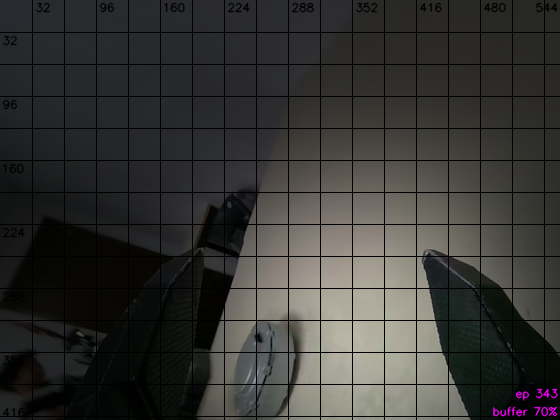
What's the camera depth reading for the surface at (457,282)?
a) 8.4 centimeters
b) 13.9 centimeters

a

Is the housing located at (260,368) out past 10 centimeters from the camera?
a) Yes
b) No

a

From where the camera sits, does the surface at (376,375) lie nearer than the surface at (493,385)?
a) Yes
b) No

b

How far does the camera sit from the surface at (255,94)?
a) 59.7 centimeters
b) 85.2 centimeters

b

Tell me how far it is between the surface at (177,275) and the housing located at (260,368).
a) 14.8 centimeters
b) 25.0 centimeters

b

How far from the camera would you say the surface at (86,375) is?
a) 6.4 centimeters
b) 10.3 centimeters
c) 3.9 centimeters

a

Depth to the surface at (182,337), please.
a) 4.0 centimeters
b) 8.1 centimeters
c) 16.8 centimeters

b

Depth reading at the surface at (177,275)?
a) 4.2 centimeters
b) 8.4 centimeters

b

